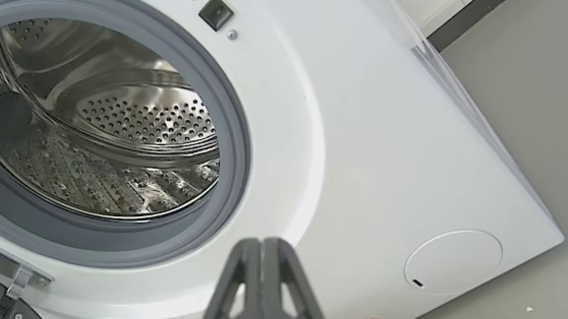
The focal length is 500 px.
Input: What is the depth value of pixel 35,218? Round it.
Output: Its depth is about 59 centimetres.
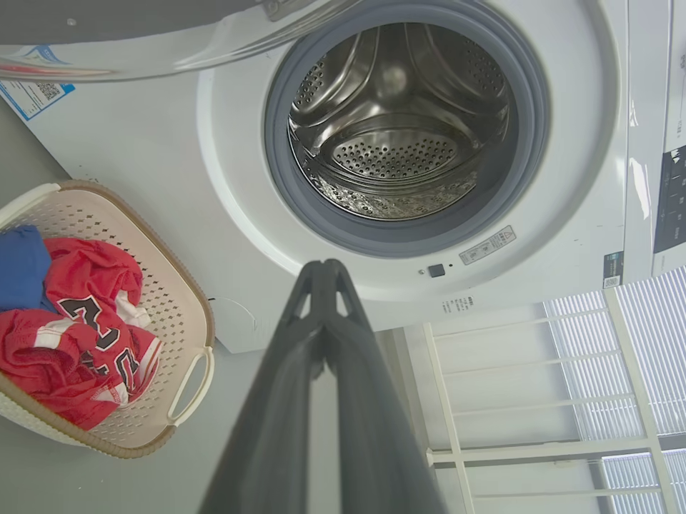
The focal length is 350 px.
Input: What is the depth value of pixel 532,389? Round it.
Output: Its depth is about 233 centimetres.
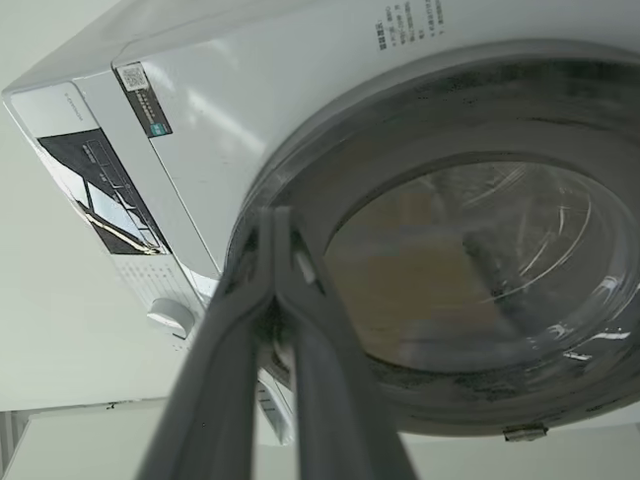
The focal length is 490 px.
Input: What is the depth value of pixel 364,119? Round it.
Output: Its depth is about 34 centimetres.
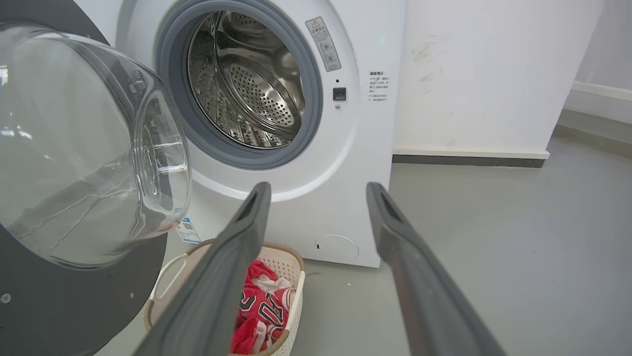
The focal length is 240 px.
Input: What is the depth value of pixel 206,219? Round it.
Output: Its depth is about 68 centimetres.
